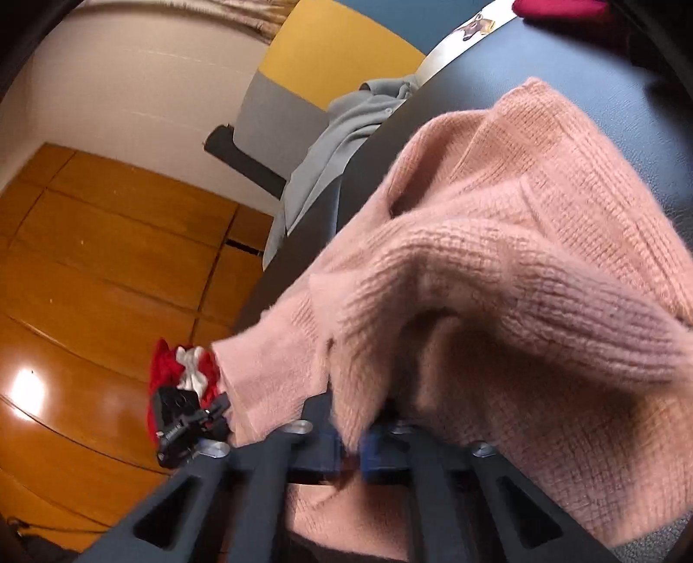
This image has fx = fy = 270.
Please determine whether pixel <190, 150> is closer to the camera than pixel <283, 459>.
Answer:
No.
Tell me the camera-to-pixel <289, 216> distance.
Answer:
Approx. 89.3 centimeters.
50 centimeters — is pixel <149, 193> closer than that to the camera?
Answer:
No.
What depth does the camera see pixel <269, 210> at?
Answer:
Approx. 157.4 centimeters.
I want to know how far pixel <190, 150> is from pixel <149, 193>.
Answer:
Approx. 35.7 centimeters.
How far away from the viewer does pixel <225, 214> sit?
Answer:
Approx. 140.6 centimeters.
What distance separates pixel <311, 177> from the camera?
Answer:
Approx. 74.3 centimeters.
